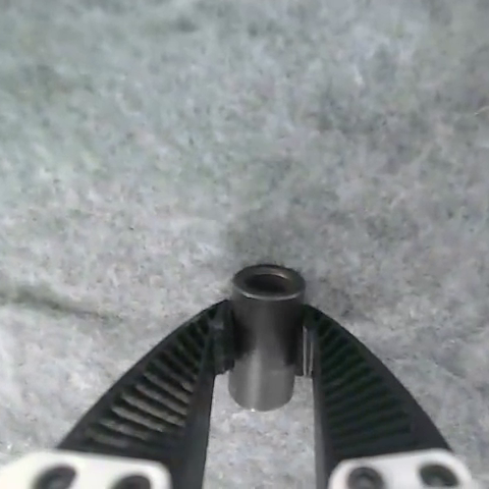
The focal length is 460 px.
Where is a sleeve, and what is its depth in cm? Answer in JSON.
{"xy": [266, 295], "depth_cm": 10.8}
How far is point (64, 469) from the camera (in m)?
0.072
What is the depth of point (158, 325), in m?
0.127
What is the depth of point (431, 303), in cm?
12.2
